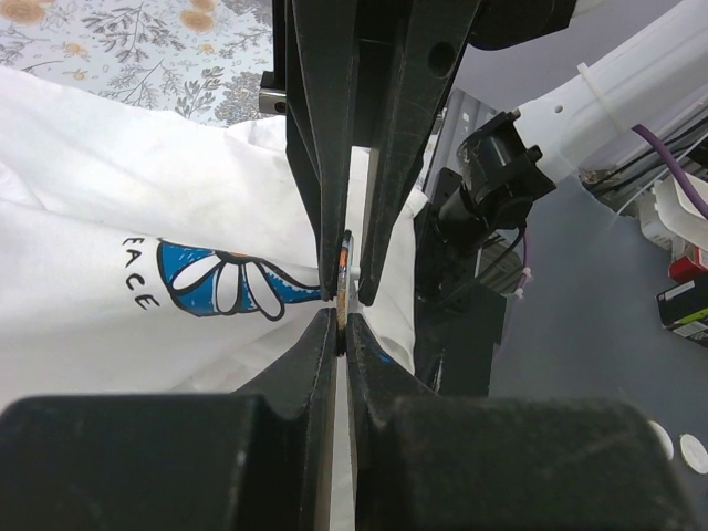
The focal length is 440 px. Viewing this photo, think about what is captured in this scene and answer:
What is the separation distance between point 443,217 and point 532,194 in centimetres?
10.3

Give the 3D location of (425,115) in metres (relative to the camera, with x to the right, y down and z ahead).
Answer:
(0.024, -0.047, 0.132)

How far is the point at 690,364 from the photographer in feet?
1.821

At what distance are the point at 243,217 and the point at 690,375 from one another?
58.2 cm

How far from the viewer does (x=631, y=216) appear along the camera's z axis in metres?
0.684

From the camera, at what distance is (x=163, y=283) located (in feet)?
0.656

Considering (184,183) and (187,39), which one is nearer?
(184,183)

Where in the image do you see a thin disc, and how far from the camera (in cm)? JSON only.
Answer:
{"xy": [345, 271], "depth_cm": 14.1}

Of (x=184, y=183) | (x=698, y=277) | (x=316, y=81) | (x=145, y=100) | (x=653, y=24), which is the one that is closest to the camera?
(x=316, y=81)

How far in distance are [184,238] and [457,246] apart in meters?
0.283

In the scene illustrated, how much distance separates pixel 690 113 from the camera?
553 mm

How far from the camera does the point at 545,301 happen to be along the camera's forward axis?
51.7cm

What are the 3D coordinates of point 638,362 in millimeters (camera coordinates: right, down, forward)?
(357, 113, 522)

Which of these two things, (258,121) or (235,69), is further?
(235,69)

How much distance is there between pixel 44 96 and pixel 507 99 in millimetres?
606

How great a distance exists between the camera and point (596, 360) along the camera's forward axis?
1.635 ft

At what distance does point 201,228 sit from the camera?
1.284 ft

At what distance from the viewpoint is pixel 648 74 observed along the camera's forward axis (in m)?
0.320
